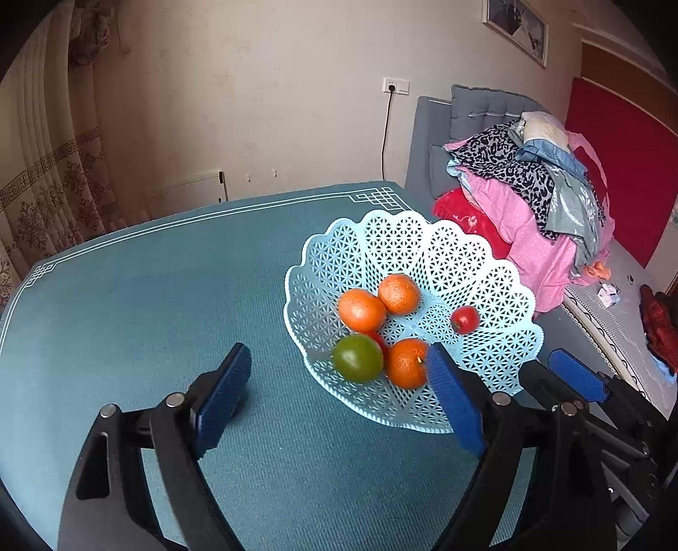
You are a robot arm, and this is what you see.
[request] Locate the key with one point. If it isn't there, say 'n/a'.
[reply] n/a
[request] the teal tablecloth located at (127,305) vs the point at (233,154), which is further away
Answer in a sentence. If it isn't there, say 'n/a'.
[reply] Of the teal tablecloth located at (127,305) and the point at (233,154), the camera is farther from the point at (233,154).
